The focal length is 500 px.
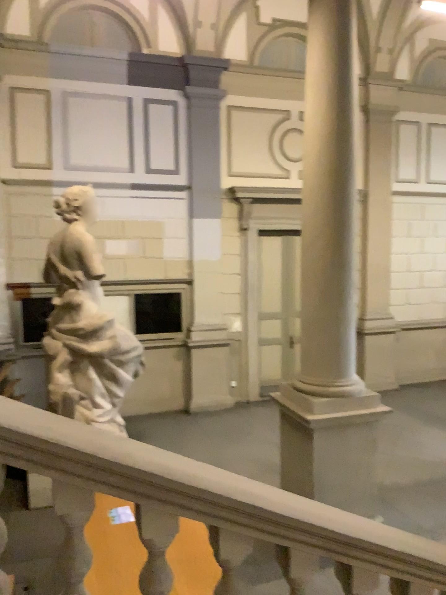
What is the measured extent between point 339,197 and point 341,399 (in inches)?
75.0

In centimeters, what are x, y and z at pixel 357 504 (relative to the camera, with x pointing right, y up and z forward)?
(121, -188, 449)

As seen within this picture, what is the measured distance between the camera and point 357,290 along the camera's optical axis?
4.86m

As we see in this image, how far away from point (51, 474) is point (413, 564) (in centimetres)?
140

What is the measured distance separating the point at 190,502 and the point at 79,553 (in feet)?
1.30

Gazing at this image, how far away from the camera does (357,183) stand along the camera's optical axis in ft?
15.5

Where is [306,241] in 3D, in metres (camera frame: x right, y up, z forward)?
(0.78, 0.51, 4.68)

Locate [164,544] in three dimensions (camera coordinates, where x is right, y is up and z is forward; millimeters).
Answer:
(-210, -884, 1771)

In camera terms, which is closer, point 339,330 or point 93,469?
point 93,469

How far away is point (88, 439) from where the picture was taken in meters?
1.57

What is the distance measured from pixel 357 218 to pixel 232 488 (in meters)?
3.58

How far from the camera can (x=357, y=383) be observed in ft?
16.0

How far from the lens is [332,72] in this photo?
180 inches

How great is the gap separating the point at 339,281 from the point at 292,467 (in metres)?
1.89

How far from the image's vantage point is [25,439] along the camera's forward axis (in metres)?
1.45

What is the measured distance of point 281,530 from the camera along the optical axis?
177 cm

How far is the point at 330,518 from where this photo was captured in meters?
1.89

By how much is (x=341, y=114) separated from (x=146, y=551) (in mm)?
4091

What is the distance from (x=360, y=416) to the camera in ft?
15.3
